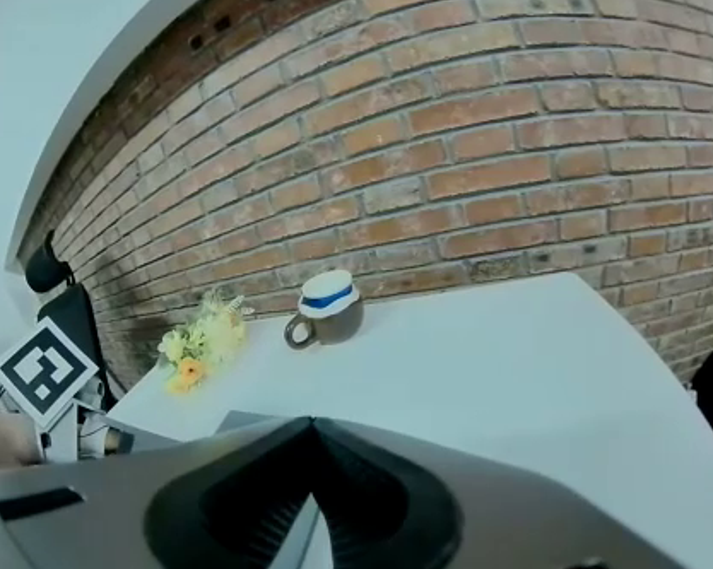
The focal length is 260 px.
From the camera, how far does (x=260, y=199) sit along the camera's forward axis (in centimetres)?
52.8

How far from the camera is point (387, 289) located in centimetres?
56.8

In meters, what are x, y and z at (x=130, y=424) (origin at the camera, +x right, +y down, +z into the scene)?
(-0.352, 0.225, 0.285)

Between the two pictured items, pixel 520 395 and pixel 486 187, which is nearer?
pixel 520 395

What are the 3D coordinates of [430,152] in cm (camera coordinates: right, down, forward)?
(13.5, -23.4, 43.7)

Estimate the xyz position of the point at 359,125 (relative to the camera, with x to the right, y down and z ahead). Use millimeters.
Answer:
(12, -289, 435)

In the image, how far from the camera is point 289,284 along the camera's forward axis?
0.61 metres

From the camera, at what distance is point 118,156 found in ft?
1.74

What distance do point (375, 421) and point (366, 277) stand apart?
14.10 inches

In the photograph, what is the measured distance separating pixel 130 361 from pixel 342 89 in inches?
59.11

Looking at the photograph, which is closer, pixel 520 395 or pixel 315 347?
pixel 520 395

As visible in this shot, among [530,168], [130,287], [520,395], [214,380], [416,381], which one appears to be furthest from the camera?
[130,287]

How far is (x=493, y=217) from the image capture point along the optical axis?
46.6 cm

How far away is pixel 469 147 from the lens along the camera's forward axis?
1.381 ft

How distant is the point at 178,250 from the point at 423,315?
666mm

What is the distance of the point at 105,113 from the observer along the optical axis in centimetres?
46.9

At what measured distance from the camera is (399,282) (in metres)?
0.56

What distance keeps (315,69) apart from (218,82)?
0.22 meters

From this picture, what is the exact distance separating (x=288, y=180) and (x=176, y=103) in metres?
0.35

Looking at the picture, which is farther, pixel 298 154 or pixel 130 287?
pixel 130 287

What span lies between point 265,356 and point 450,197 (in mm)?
431

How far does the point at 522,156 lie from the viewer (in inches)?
16.05

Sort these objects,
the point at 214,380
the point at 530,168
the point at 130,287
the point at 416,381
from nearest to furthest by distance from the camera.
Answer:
1. the point at 416,381
2. the point at 214,380
3. the point at 530,168
4. the point at 130,287
